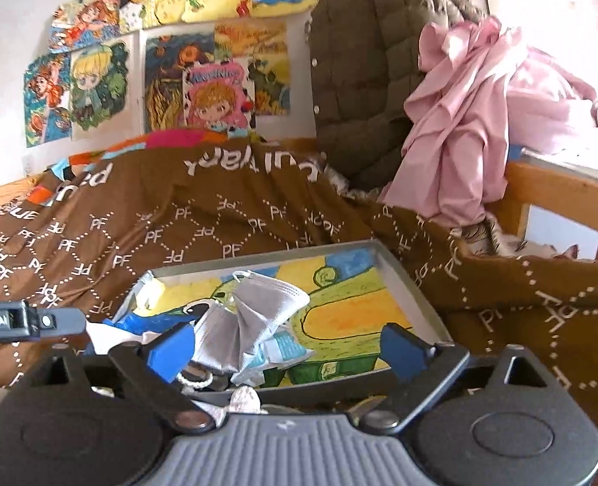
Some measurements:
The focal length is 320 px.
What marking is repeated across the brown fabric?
The letters PF
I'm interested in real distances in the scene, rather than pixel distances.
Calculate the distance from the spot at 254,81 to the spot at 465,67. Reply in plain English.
Straight-line distance, the spot at 254,81 to the spot at 465,67: 0.777 m.
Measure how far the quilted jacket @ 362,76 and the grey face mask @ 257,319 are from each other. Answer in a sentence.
The straight-line distance between the quilted jacket @ 362,76 and the grey face mask @ 257,319 is 0.665 m.
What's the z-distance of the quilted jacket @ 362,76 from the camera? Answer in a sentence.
The scene depth at the quilted jacket @ 362,76 is 0.694 m.
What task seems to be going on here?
The gripper seems to be reaching toward a tray to pick up one of the items in it.
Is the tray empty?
No, it has items in it
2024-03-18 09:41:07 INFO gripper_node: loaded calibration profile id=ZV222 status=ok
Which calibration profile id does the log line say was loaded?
The loaded calibration profile id is ZV222.
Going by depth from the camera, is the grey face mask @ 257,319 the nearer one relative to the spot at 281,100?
yep
